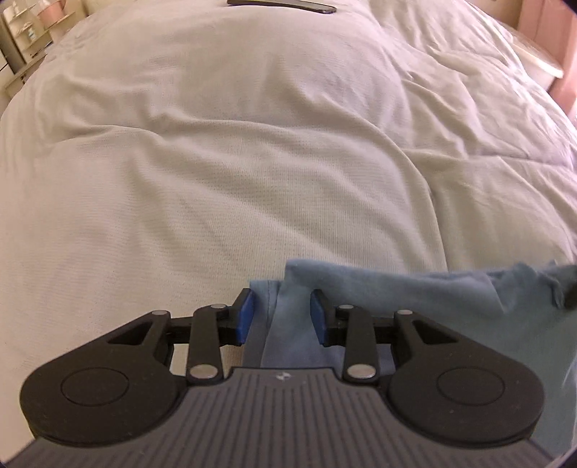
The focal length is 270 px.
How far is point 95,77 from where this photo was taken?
275mm

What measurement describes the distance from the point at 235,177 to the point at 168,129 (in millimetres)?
107

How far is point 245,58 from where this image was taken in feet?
0.841

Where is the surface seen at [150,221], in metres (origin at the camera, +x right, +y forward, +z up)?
(-0.112, 0.206, 0.009)

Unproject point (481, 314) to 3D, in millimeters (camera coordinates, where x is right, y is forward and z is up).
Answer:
(121, 129, -50)

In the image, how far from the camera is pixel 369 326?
0.085 meters

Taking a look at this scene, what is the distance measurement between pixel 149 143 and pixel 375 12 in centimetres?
48.5

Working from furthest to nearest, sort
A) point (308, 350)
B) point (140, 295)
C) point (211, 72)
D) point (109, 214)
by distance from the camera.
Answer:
point (211, 72) → point (109, 214) → point (140, 295) → point (308, 350)

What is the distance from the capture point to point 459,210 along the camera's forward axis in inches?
7.62

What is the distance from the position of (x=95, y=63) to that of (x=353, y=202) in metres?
0.434

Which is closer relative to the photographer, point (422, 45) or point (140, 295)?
point (140, 295)

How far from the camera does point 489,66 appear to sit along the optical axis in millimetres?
301

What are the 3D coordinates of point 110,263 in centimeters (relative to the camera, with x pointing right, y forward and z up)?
(-14.6, 19.1, -2.6)

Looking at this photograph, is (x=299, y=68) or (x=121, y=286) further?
(x=299, y=68)

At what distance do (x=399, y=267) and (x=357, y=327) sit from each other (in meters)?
0.107

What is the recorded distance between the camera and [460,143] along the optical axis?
0.744ft

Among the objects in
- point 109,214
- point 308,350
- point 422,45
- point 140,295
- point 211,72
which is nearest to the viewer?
point 308,350

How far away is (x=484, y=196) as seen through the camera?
195 mm

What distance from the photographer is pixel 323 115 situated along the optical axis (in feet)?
0.800

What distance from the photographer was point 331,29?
0.868ft

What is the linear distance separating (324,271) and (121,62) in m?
0.388

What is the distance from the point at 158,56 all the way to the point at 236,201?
0.826ft

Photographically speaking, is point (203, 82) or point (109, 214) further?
point (203, 82)
